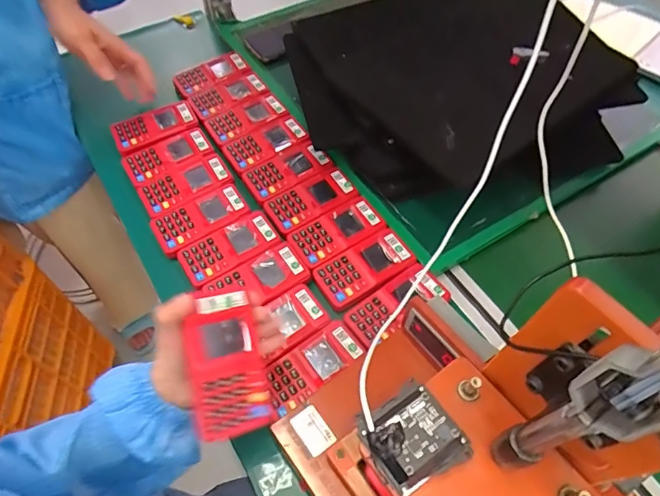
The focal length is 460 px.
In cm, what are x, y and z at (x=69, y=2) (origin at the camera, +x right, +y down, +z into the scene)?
(-30.0, -28.1, 52.6)

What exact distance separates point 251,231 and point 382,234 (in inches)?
6.54

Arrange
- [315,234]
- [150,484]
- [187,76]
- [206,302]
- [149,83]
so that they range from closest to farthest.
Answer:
[206,302] < [150,484] < [315,234] < [149,83] < [187,76]

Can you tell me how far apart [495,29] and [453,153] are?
19.3 centimetres

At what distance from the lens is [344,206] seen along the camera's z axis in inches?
23.69

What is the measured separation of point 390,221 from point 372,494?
328mm

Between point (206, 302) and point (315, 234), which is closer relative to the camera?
point (206, 302)

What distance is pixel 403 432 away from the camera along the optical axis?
29.4 centimetres

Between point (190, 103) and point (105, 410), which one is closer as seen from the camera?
point (105, 410)

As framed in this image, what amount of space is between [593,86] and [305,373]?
499 millimetres

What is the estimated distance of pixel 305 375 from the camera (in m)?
0.48

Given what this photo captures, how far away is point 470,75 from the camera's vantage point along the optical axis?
572 millimetres

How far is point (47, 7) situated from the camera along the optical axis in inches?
20.50

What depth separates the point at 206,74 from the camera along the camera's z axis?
2.396 ft

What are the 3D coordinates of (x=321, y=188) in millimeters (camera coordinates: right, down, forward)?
(-12, -80, 617)

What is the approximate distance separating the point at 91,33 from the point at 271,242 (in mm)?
326

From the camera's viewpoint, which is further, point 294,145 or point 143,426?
point 294,145

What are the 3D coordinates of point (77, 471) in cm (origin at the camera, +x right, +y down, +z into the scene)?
(-21.6, 19.2, 38.2)

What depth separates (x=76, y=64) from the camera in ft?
1.92

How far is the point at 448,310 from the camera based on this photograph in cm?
42.6

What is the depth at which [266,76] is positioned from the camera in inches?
30.99

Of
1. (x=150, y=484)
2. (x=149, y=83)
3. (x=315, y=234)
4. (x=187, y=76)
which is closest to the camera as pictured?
(x=150, y=484)

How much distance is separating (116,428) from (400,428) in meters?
0.25
